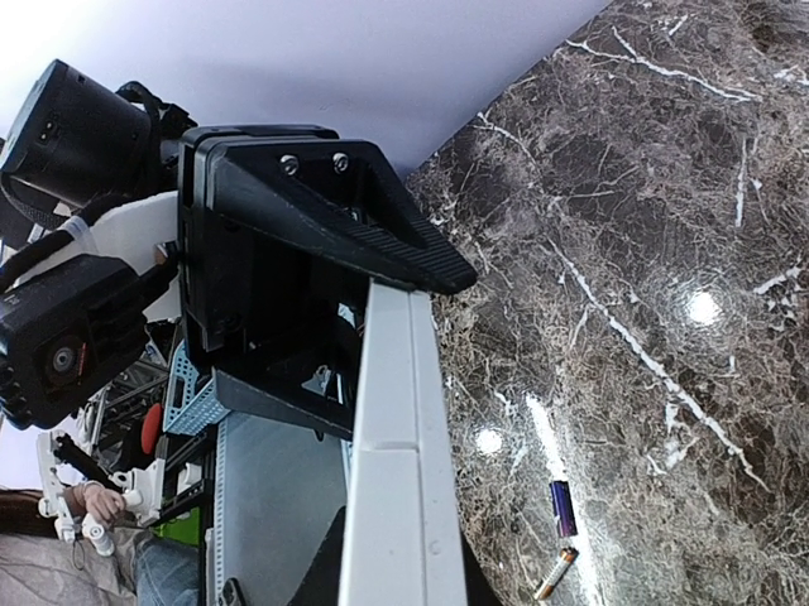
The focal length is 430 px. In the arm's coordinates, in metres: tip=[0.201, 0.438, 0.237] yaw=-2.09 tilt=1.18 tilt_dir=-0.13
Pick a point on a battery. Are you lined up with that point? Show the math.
Battery: pixel (560, 491)
Spot straight below the gripper: (631, 519)
Offset right in the image ≈ -0.048 m
Offset up in the image ≈ 0.030 m
Image right, in the arm's axes = (cos(yaw), sin(yaw)) = (cos(-2.09), sin(-2.09)) = (-0.496, -0.868)
Image up, in the arm's axes = (-sin(yaw), cos(yaw)) = (0.868, -0.496)
Move = offset right × image right + offset up × image up = -0.048 × (-0.496, -0.868) + 0.030 × (0.868, -0.496) = (0.050, 0.027) m
Target = tip + move = (0.201, 0.438) + (0.050, 0.027) = (0.251, 0.465) m
Distance to move = √(0.050² + 0.027²) = 0.057 m
Lined up (within 0.02 m)? 0.057 ≥ 0.02, so no
